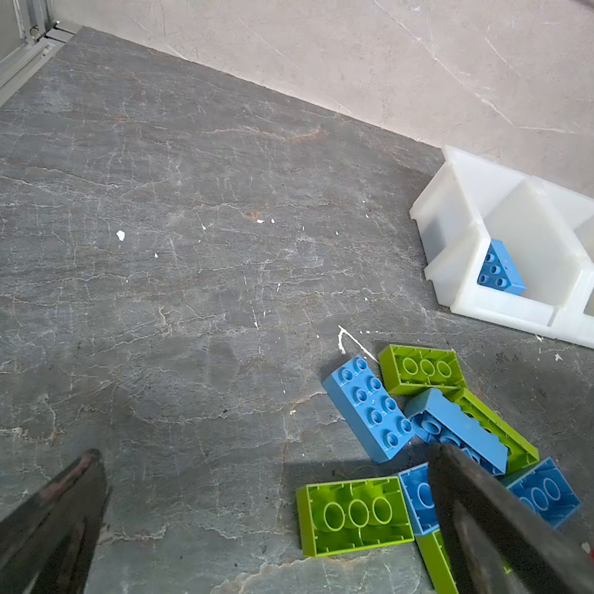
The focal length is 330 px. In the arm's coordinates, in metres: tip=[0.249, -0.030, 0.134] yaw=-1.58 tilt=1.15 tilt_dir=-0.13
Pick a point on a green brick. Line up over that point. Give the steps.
Green brick: pixel (416, 368)
Going straight down, the gripper lands at: (211, 520)
Error right in the picture ~ 0.150 m
Error up in the picture ~ 0.094 m
Picture right, in the arm's axes = (cos(yaw), sin(yaw)) = (cos(-1.58), sin(-1.58)) = (-0.009, -1.000)
Picture up, in the arm's axes = (-sin(yaw), cos(yaw)) = (1.000, -0.009)
Move = error right * picture right + error up * picture up = 0.150 * (-0.009, -1.000) + 0.094 * (1.000, -0.009) = (0.093, -0.151) m
Target = tip + move = (0.249, -0.030) + (0.093, -0.151) = (0.342, -0.181) m
Distance to move = sqrt(0.093**2 + (-0.151)**2) = 0.177 m
Lined up to begin with (within 0.02 m)? 0.177 >= 0.02, so no
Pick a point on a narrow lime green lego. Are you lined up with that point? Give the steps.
Narrow lime green lego: pixel (353, 514)
Going straight down, the gripper lands at: (211, 520)
Error right in the picture ~ 0.084 m
Error up in the picture ~ 0.003 m
Picture right, in the arm's axes = (cos(yaw), sin(yaw)) = (cos(-1.58), sin(-1.58)) = (-0.009, -1.000)
Picture up, in the arm's axes = (-sin(yaw), cos(yaw)) = (1.000, -0.009)
Move = error right * picture right + error up * picture up = 0.084 * (-0.009, -1.000) + 0.003 * (1.000, -0.009) = (0.002, -0.084) m
Target = tip + move = (0.249, -0.030) + (0.002, -0.084) = (0.251, -0.114) m
Distance to move = sqrt(0.002**2 + (-0.084)**2) = 0.084 m
Lined up (within 0.02 m)? 0.084 >= 0.02, so no
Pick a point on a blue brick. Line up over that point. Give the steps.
Blue brick: pixel (370, 409)
Going straight down, the gripper lands at: (211, 520)
Error right in the picture ~ 0.103 m
Error up in the picture ~ 0.061 m
Picture right, in the arm's axes = (cos(yaw), sin(yaw)) = (cos(-1.58), sin(-1.58)) = (-0.009, -1.000)
Picture up, in the arm's axes = (-sin(yaw), cos(yaw)) = (1.000, -0.009)
Move = error right * picture right + error up * picture up = 0.103 * (-0.009, -1.000) + 0.061 * (1.000, -0.009) = (0.060, -0.104) m
Target = tip + move = (0.249, -0.030) + (0.060, -0.104) = (0.309, -0.134) m
Distance to move = sqrt(0.060**2 + (-0.104)**2) = 0.120 m
Lined up to begin with (within 0.02 m)? 0.120 >= 0.02, so no
